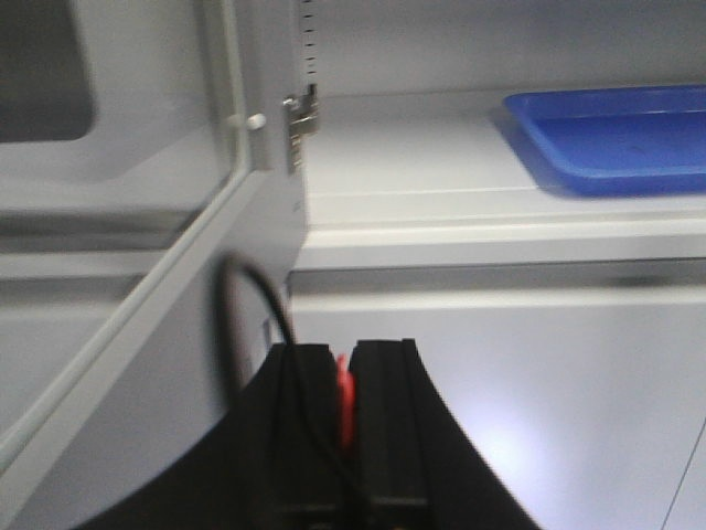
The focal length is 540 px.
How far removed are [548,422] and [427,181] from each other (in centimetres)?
27.5

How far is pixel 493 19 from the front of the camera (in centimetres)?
79.4

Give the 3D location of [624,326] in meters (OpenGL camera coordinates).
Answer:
(0.257, -0.077, -0.500)

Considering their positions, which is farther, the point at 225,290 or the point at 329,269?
the point at 329,269

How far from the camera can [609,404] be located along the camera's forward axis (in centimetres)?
54.3

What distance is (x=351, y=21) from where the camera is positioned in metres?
0.80

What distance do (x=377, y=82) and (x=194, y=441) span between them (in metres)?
0.69

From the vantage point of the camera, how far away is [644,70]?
82.6 cm

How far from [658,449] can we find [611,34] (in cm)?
57.0

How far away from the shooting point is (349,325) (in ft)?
1.67

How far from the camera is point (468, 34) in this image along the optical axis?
80.5cm

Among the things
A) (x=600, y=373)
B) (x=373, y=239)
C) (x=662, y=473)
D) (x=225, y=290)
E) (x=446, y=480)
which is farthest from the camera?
(x=662, y=473)

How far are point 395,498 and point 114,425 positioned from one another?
0.15 m

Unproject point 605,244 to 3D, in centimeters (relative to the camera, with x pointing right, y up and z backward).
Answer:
(22.3, -0.3, -46.5)

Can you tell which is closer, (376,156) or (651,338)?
(651,338)

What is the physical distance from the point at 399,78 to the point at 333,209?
40.3cm

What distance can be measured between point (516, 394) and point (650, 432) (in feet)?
0.49

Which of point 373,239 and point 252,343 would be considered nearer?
point 252,343

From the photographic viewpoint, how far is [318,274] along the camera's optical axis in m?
0.49

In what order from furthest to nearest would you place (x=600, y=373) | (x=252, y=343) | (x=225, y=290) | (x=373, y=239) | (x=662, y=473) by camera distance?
(x=662, y=473) > (x=600, y=373) > (x=373, y=239) > (x=252, y=343) > (x=225, y=290)

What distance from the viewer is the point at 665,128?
65.1cm

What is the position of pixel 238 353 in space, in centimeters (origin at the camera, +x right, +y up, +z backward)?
(-6.2, -6.8, -32.6)

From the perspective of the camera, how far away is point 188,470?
0.233 feet
